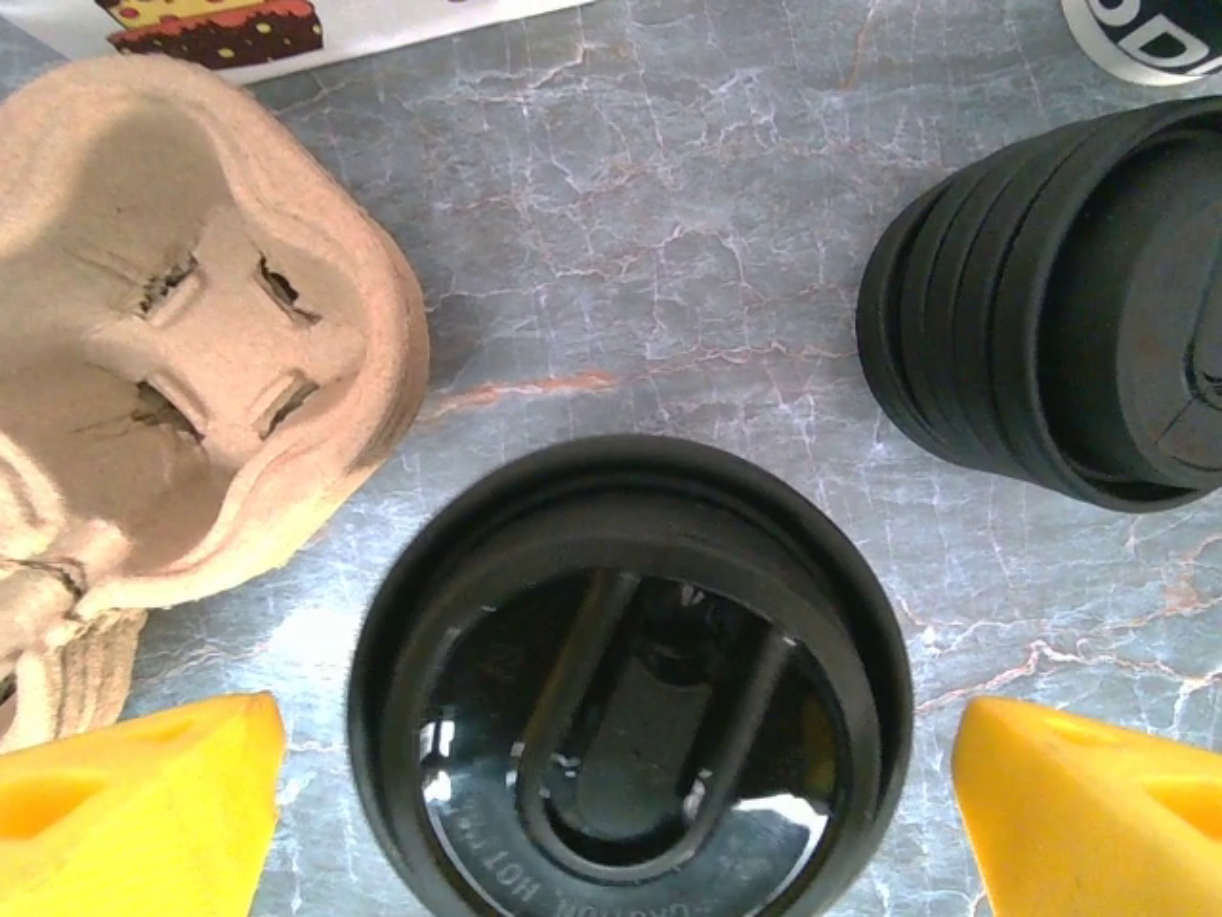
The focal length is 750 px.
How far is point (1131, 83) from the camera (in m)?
0.215
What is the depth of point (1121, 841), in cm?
6.5
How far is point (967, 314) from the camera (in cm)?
16.6
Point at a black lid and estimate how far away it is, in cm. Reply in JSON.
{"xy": [631, 696], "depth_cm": 10.5}
